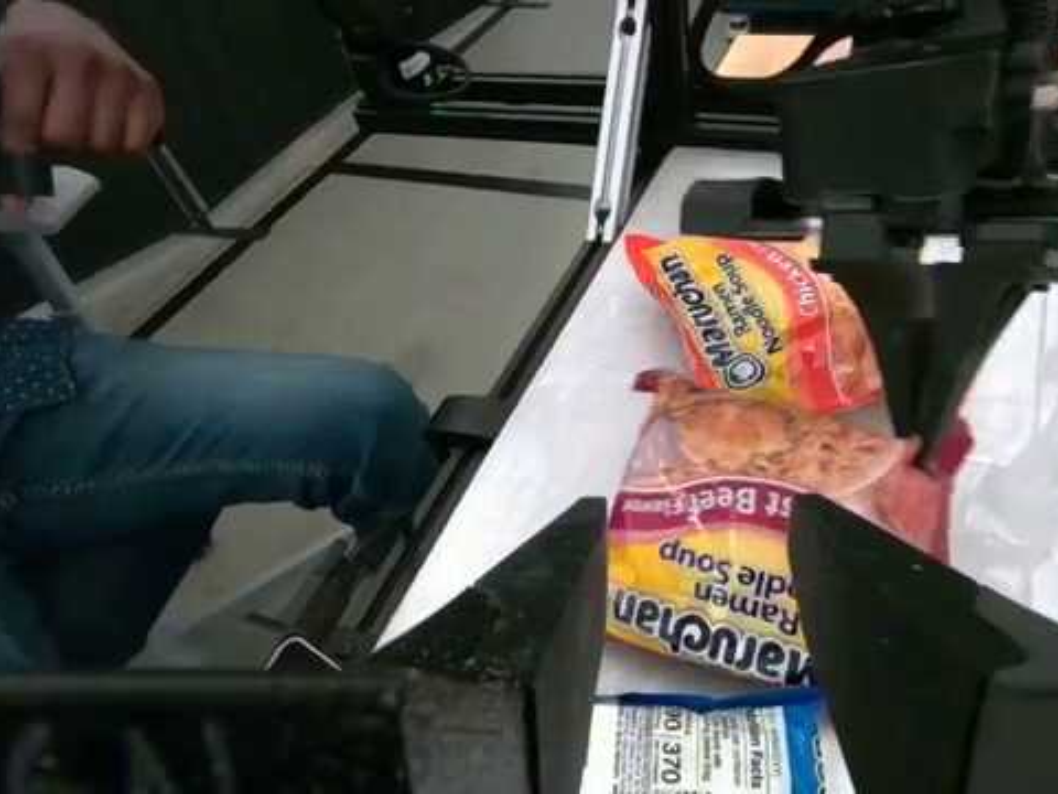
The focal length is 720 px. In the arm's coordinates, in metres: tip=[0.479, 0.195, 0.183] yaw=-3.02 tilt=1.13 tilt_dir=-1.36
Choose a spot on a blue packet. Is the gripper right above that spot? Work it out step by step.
Blue packet: pixel (724, 748)
Where the gripper would land: below the image
Gap right in the image ≈ -0.007 m
Gap up in the image ≈ 0.012 m
Image right, in the arm's axes = (cos(yaw), sin(yaw)) = (cos(-3.02), sin(-3.02)) = (-0.993, -0.121)
Image up, in the arm's axes = (-sin(yaw), cos(yaw)) = (0.121, -0.993)
Move = gap right · image right + gap up · image up = -0.007 · (-0.993, -0.121) + 0.012 · (0.121, -0.993) = (0.008, -0.011) m
Goal = tip + move = (0.479, 0.195) + (0.008, -0.011) = (0.487, 0.184) m
Distance to move = √(0.008² + (-0.011)²) = 0.014 m
Lined up (within 0.02 m)? 0.014 < 0.02, so yes
